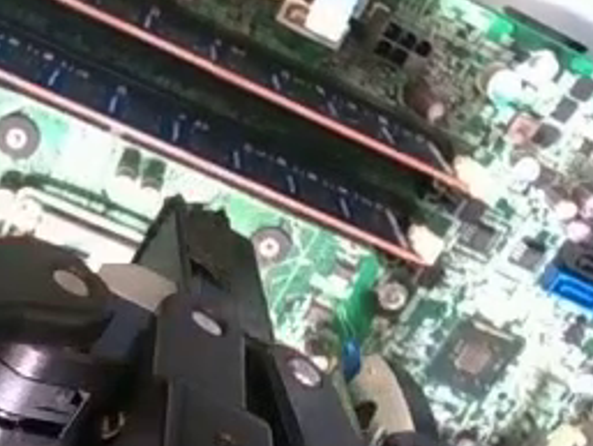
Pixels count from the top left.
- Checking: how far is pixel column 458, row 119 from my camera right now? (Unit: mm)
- 247 mm.
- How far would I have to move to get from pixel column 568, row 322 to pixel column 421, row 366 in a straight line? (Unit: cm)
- 4.4 cm.
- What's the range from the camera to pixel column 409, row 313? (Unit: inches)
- 10.7 in.
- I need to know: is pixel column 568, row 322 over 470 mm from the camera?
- No.
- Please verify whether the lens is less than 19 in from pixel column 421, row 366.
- Yes.
